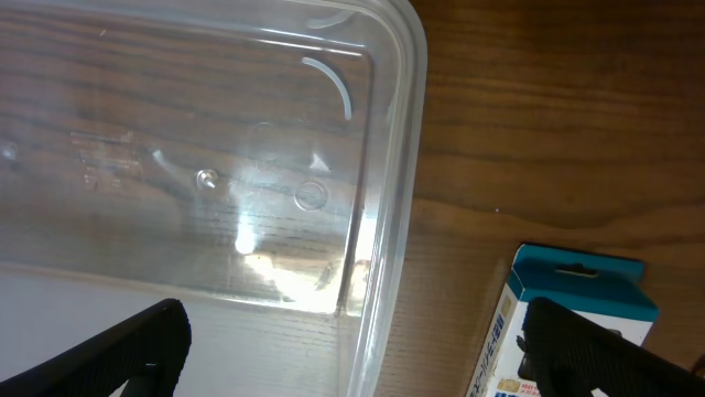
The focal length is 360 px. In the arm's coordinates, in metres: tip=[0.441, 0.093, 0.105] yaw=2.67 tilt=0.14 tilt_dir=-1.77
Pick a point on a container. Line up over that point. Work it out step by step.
Container: pixel (212, 117)
Spot straight below the gripper: (358, 200)
Offset right in the picture: about -0.081 m
Offset up in the picture: about 0.046 m
Picture right, in the arm's axes = (cos(yaw), sin(yaw)) = (cos(2.67), sin(2.67)) = (-0.891, 0.454)
Picture up, in the arm's axes = (-sin(yaw), cos(yaw)) = (-0.454, -0.891)
Move = offset right * picture right + offset up * picture up = -0.081 * (-0.891, 0.454) + 0.046 * (-0.454, -0.891) = (0.051, -0.078) m
Target = tip + move = (0.441, 0.093) + (0.051, -0.078) = (0.492, 0.015) m
Length of the move = sqrt(0.051^2 + (-0.078)^2) = 0.093 m
Lined up before the move (within 0.02 m)? 0.093 >= 0.02, so no
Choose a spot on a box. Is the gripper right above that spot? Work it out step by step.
Box: pixel (588, 281)
Spot straight below the gripper: (358, 200)
Offset right in the picture: about 0.134 m
Offset up in the picture: about -0.045 m
Picture right, in the arm's axes = (cos(yaw), sin(yaw)) = (cos(2.67), sin(2.67)) = (-0.891, 0.454)
Picture up, in the arm's axes = (-sin(yaw), cos(yaw)) = (-0.454, -0.891)
Move = offset right * picture right + offset up * picture up = 0.134 * (-0.891, 0.454) + (-0.045) * (-0.454, -0.891) = (-0.099, 0.101) m
Target = tip + move = (0.441, 0.093) + (-0.099, 0.101) = (0.342, 0.194) m
Length of the move = sqrt((-0.099)^2 + 0.101^2) = 0.141 m
Lined up (within 0.02 m)? 0.141 >= 0.02, so no
